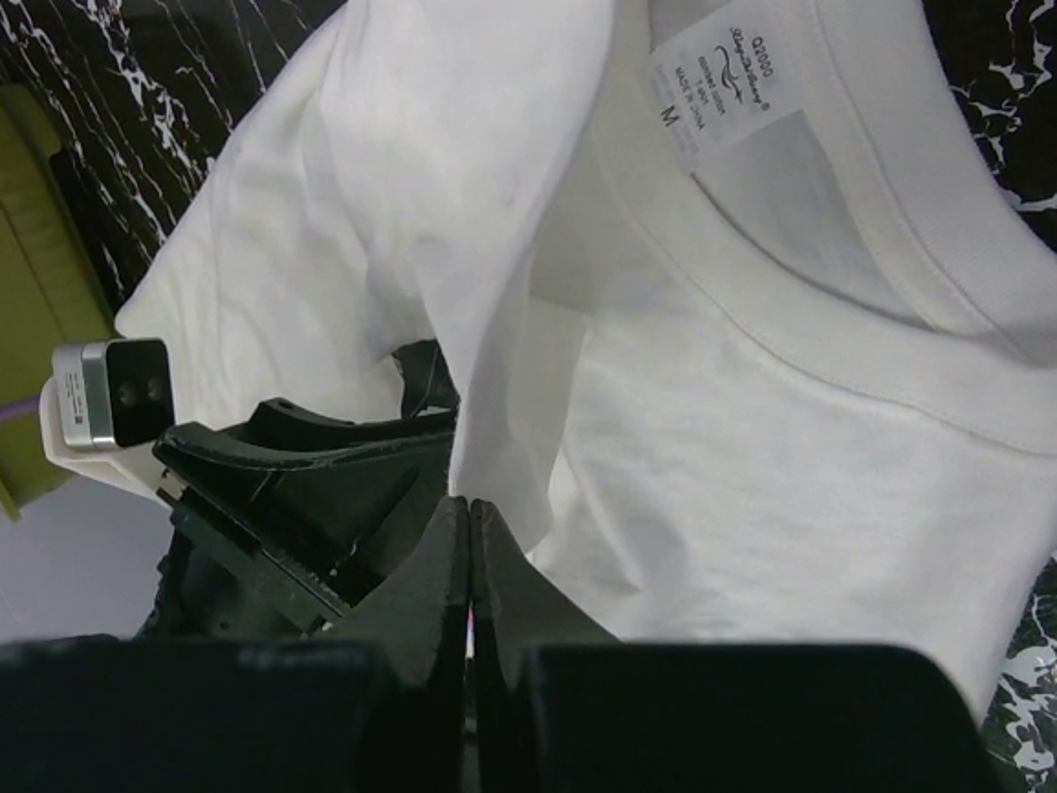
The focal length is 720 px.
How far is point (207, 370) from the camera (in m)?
0.558
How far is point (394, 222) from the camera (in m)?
0.269
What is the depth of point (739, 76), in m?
0.164
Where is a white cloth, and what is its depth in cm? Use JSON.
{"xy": [806, 445], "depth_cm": 20.8}
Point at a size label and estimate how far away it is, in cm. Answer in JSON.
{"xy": [720, 76], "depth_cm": 16.4}
